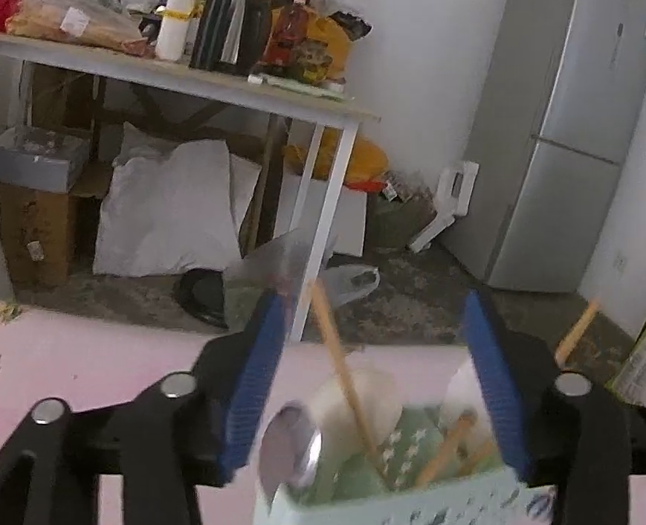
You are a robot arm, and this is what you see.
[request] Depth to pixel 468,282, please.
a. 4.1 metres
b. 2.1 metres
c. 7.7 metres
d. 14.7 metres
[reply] b
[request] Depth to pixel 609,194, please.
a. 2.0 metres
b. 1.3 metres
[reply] a
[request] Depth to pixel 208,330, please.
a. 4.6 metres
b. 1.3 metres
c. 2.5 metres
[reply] b
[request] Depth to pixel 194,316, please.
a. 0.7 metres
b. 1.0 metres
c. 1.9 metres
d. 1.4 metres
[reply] d
